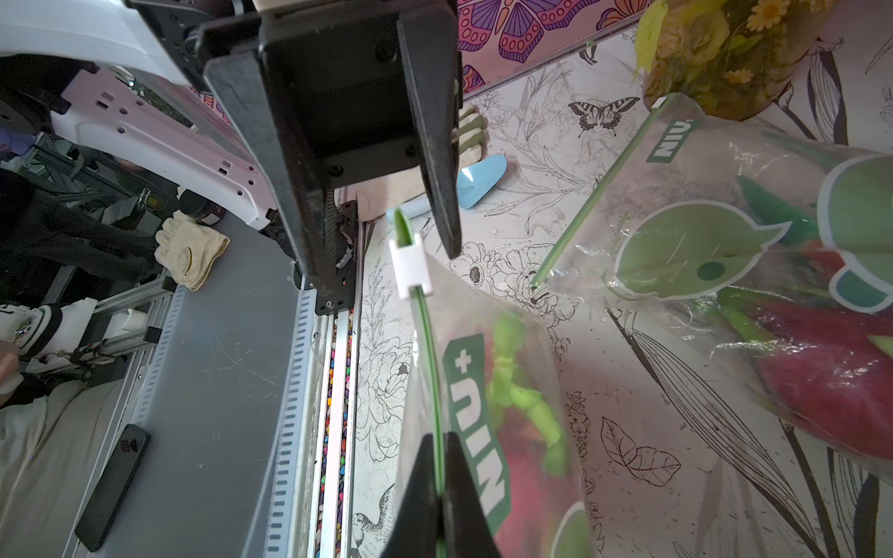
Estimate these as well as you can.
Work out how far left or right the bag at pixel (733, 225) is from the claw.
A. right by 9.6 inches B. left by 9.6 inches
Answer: A
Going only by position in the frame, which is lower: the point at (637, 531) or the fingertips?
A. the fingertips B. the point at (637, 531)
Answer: B
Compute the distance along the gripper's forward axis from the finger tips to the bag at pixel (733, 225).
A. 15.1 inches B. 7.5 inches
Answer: B
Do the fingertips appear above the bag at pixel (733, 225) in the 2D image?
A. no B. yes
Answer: A
